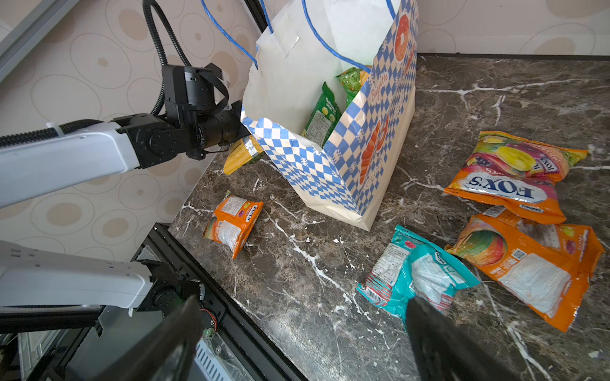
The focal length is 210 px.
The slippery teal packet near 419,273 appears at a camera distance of 0.33 m.
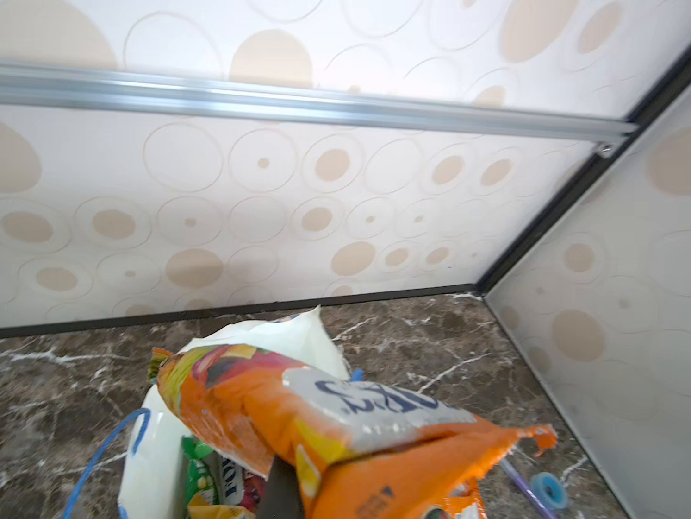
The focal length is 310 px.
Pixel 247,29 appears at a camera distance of 0.33 m.
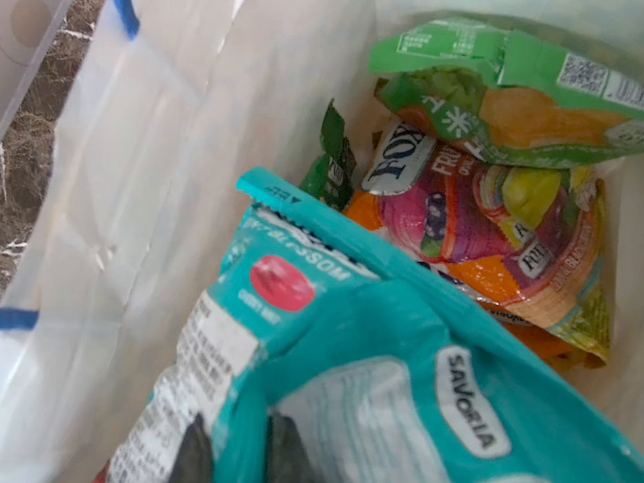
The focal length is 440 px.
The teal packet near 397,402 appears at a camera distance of 0.09 m.
